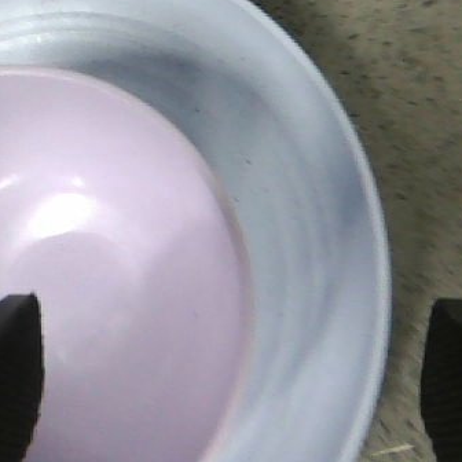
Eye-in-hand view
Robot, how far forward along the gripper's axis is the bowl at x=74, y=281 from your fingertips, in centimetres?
I'd say 8.6 cm.
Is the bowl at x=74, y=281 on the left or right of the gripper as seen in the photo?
Hmm, left.
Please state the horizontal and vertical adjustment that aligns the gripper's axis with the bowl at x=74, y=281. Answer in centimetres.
You'd move 5.2 cm left and 3.7 cm down.
